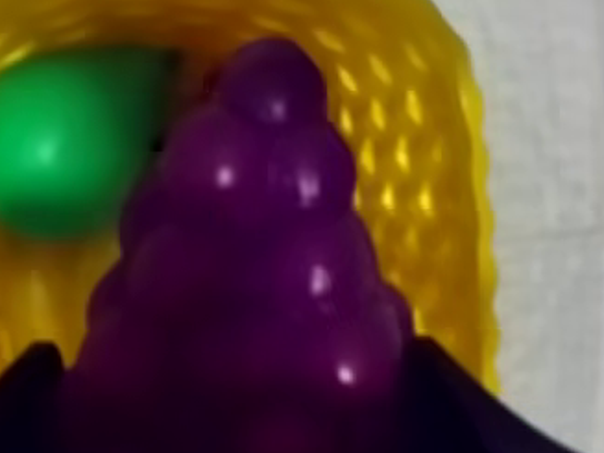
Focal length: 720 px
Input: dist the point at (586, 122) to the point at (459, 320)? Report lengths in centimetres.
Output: 14.4
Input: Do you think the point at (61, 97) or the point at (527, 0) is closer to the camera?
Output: point at (61, 97)
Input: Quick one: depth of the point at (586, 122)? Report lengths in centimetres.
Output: 31.1
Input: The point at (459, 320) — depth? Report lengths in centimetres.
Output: 22.0
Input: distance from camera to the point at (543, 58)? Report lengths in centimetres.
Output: 30.3
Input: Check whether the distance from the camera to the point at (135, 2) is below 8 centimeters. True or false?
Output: false
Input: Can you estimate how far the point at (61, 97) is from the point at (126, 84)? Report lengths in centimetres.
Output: 2.4
